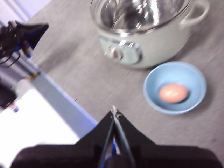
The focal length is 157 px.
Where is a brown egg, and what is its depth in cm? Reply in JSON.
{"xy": [173, 93], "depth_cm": 34.7}
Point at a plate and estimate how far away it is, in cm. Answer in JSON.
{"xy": [154, 98], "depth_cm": 36.7}
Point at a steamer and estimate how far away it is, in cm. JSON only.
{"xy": [150, 46], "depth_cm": 34.7}
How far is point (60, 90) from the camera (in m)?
0.490
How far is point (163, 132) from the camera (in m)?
0.345
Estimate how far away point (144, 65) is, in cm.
40.3
